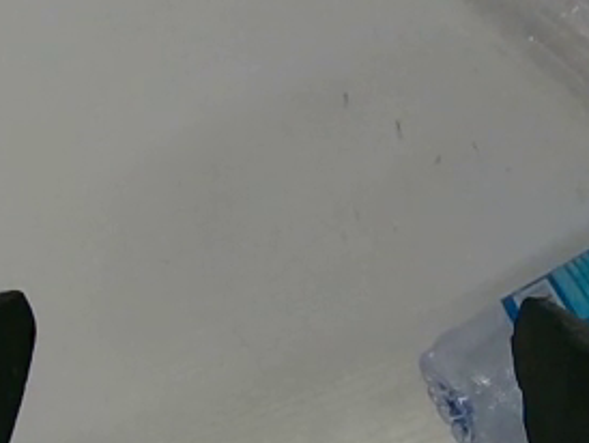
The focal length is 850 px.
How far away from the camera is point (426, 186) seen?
433mm

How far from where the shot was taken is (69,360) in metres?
0.490

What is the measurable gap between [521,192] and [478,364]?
0.107 metres

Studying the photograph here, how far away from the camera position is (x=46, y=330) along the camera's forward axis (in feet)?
1.646

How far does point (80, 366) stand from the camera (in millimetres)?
486

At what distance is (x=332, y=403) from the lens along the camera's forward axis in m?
0.423

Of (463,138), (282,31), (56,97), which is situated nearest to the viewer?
(463,138)

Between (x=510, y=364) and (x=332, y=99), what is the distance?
19.0 cm

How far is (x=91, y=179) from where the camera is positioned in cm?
51.8

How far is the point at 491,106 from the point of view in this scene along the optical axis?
0.431 m

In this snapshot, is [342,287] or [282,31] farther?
[282,31]

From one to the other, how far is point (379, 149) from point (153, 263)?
0.145 m

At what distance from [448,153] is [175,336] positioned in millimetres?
178

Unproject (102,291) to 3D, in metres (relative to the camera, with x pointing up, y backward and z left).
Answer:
(-0.041, -0.493, 0.112)

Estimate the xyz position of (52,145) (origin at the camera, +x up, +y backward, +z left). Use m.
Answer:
(0.049, -0.537, 0.154)

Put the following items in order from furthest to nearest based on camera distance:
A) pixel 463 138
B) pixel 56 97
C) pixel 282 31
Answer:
1. pixel 56 97
2. pixel 282 31
3. pixel 463 138

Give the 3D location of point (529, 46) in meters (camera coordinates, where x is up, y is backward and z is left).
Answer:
(0.090, -0.431, -0.121)

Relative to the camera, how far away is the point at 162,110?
511 mm

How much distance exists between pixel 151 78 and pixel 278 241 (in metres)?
0.141

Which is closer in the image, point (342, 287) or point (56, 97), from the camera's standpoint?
point (342, 287)

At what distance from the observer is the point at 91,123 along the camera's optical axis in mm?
529

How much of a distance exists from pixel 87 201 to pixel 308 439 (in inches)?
7.96
